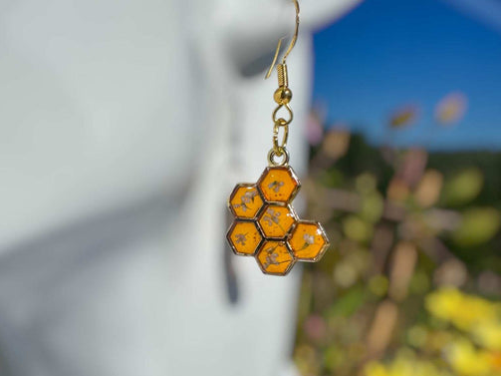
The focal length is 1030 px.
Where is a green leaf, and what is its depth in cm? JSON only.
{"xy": [477, 226], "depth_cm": 56.0}
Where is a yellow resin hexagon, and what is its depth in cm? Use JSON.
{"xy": [275, 257], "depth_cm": 24.0}
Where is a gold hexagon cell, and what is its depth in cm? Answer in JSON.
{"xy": [278, 185], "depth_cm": 23.7}
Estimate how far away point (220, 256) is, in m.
0.280
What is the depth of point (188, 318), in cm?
27.8
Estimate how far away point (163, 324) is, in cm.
27.7
